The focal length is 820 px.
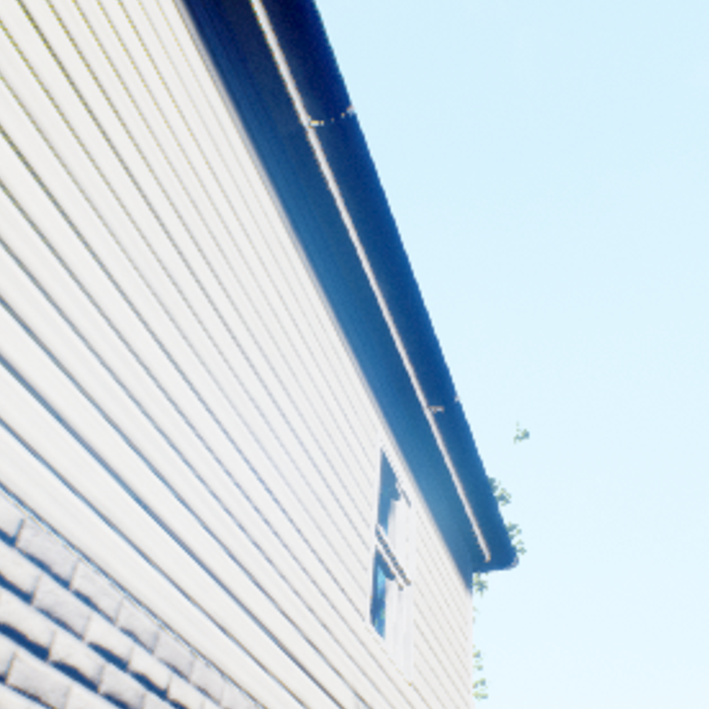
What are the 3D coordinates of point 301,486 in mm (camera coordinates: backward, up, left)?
(-4404, -735, 286)

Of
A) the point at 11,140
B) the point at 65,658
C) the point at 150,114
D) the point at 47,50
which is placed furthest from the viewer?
the point at 150,114

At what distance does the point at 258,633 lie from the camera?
3.55m

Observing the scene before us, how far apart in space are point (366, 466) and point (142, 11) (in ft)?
9.92

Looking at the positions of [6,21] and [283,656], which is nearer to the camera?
[6,21]

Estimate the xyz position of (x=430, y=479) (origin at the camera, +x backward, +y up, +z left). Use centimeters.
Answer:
(-742, -117, -69)

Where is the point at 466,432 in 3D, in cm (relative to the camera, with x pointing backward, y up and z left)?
(-714, -72, -98)

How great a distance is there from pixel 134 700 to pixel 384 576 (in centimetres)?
612

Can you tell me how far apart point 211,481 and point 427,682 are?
11.5ft

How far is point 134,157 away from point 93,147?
0.29 metres

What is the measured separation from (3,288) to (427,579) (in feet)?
16.2

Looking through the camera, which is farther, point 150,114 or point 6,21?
point 150,114

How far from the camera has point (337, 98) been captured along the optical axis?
5.02 meters

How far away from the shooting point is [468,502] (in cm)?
788

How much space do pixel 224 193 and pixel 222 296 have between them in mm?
580

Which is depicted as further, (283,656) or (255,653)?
(283,656)

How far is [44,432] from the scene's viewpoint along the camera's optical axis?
2.51 meters

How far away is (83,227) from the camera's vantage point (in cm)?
297

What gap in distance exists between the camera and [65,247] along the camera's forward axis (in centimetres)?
284

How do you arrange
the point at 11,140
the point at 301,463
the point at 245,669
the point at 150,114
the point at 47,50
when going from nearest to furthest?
the point at 11,140 < the point at 47,50 < the point at 245,669 < the point at 150,114 < the point at 301,463

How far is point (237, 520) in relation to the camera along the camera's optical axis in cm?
360

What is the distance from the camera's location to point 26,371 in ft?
8.20

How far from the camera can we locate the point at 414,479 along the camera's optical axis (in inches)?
270
